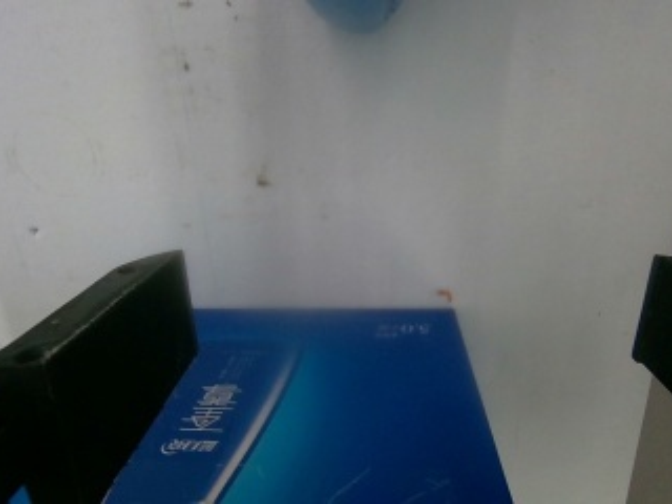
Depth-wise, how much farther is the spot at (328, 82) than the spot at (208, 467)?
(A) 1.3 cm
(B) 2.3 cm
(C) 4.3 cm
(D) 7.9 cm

(D)

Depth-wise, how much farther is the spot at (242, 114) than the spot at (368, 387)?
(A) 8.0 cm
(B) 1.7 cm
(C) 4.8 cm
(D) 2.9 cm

(C)

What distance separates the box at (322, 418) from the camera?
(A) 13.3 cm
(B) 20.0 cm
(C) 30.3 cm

(B)

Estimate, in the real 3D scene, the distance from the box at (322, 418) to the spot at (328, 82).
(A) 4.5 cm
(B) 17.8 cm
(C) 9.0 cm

(B)

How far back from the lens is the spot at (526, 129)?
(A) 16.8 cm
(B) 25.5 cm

(B)

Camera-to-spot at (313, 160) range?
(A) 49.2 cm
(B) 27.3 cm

(B)

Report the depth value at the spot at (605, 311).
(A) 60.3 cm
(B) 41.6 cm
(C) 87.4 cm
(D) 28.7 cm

(D)

